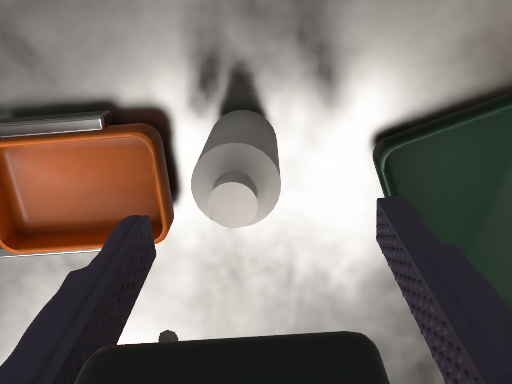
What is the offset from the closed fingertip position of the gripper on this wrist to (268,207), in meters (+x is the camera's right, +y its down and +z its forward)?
(0.002, -0.007, 0.016)

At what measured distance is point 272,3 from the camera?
0.222 m

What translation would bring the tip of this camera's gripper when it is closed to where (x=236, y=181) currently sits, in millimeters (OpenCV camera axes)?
(-10, -16, -4)

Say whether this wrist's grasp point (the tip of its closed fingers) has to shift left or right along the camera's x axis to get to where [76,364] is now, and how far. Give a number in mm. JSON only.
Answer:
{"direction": "left", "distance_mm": 42}

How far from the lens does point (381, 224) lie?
0.157m

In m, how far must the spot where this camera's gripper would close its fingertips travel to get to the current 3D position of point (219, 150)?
0.034

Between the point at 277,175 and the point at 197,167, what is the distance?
31 millimetres

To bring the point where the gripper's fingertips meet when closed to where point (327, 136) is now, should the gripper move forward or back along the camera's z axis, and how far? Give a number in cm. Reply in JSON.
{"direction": "forward", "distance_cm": 7.8}

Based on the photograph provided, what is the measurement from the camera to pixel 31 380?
0.091 m

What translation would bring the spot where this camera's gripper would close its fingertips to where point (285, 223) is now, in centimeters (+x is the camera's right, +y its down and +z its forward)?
(1.4, 0.5, 9.7)

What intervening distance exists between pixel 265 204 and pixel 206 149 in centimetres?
3.2

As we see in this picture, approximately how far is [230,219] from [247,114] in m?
0.076

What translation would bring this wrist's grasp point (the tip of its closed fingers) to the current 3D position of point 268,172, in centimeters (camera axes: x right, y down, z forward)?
(0.2, -2.0, 1.0)

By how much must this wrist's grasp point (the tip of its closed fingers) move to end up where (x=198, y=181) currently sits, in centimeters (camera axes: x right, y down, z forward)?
(-2.5, -1.7, 1.2)

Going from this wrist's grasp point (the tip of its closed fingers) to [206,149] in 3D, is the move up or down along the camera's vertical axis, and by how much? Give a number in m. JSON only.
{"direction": "up", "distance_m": 0.030}

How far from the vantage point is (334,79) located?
9.24 inches

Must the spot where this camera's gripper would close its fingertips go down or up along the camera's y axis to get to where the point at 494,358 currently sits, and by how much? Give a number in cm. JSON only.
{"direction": "down", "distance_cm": 1.8}

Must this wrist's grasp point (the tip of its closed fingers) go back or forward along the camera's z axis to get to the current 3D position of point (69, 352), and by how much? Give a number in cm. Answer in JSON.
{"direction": "back", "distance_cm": 6.9}

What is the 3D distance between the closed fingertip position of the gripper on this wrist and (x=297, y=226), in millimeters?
100

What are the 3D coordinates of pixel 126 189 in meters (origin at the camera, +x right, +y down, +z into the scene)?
(-0.069, -0.001, 0.246)
